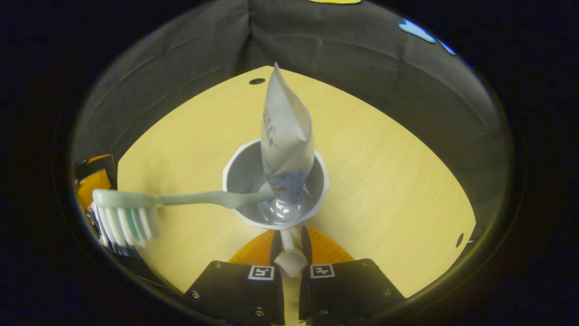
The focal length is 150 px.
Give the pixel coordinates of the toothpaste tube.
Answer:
(285, 136)

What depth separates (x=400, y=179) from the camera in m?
0.204

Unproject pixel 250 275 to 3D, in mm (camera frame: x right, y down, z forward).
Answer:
(-20, 63, 64)

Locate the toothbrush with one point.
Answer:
(181,199)

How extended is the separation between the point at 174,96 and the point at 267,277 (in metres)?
1.029

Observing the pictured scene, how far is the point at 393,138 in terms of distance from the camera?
0.806 feet

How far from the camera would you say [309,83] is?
0.356 meters

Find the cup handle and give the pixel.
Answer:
[287,242]

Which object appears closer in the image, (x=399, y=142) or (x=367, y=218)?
(x=367, y=218)

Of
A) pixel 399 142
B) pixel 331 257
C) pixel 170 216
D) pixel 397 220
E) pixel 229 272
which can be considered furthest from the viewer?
pixel 399 142

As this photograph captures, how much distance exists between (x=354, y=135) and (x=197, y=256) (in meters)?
0.364

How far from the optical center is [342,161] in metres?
0.227

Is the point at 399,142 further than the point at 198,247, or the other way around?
the point at 399,142

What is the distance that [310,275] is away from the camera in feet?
0.217

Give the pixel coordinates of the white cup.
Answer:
[239,170]

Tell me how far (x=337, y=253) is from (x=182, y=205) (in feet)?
0.811

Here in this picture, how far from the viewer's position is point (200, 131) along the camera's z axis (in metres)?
0.288

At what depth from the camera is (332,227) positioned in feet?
0.604

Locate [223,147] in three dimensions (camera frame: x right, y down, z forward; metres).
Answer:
(-0.117, -0.063, 0.257)

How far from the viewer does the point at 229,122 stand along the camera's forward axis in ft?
0.951

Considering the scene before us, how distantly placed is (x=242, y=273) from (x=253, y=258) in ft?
0.082
